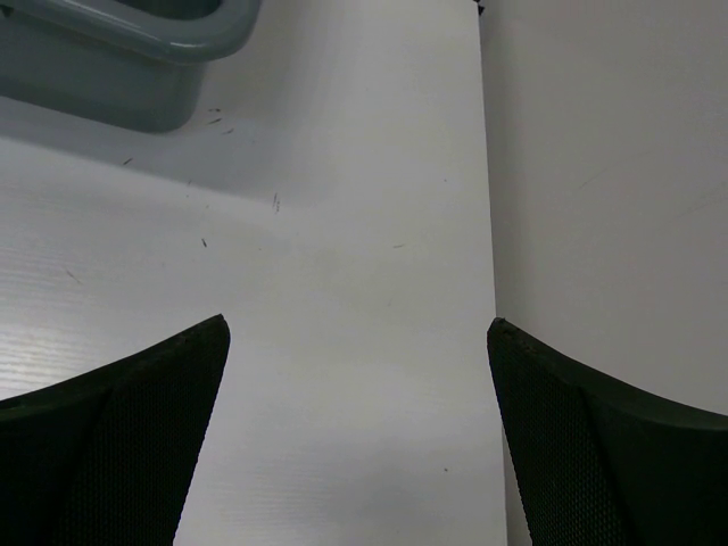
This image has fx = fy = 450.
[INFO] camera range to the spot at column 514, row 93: 0.540 m
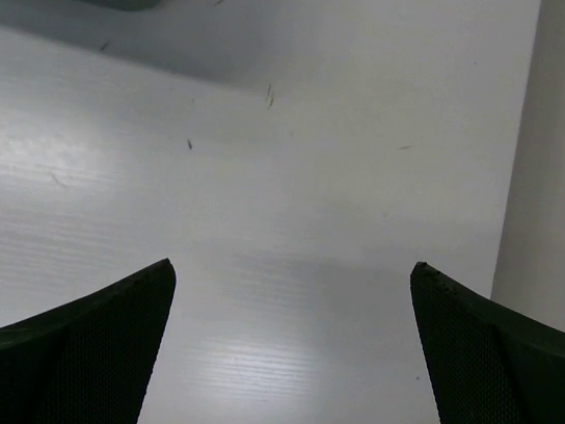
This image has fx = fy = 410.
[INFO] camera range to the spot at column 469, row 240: 0.352 m
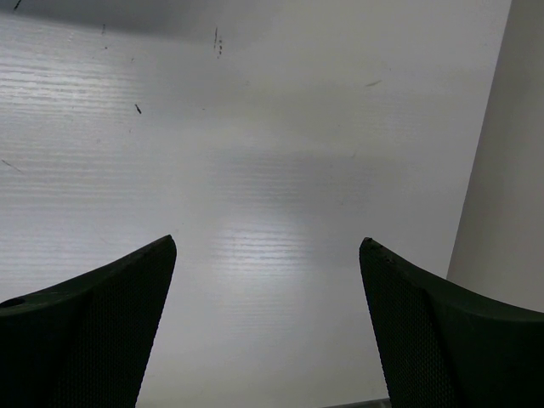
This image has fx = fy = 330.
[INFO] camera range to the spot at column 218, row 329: 0.284 m
